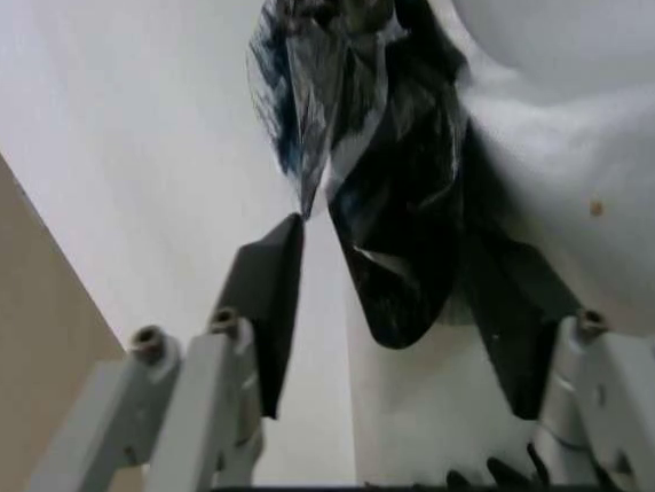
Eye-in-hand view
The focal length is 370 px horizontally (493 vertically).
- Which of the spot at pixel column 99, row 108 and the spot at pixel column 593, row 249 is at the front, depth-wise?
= spot at pixel column 593, row 249
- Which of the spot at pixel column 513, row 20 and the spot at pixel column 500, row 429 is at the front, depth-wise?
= spot at pixel column 513, row 20
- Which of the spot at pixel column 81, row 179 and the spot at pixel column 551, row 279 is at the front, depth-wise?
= spot at pixel column 551, row 279
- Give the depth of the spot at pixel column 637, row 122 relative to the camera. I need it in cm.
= 8.1
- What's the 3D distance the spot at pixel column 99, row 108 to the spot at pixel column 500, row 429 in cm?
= 35.6
